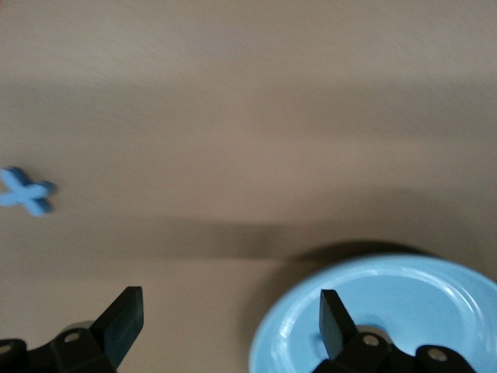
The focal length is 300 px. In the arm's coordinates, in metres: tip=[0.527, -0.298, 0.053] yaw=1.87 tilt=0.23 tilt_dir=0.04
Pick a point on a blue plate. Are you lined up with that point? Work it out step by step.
Blue plate: at (425, 299)
Where the gripper would land: (241, 248)
Error right in the picture ≈ 0.133 m
Error up in the picture ≈ -0.035 m
Picture right, in the arm's axes = (cos(yaw), sin(yaw)) = (cos(1.87), sin(1.87)) = (-0.295, 0.956)
Picture up, in the arm's axes = (-sin(yaw), cos(yaw)) = (-0.956, -0.295)
Move = error right × picture right + error up × picture up = 0.133 × (-0.295, 0.956) + (-0.035) × (-0.956, -0.295) = (-0.006, 0.137) m
Goal = tip + move = (0.527, -0.298) + (-0.006, 0.137) = (0.521, -0.161) m
Length of the move = √((-0.006)² + 0.137²) = 0.137 m
Lined up (within 0.02 m)? 0.137 ≥ 0.02, so no
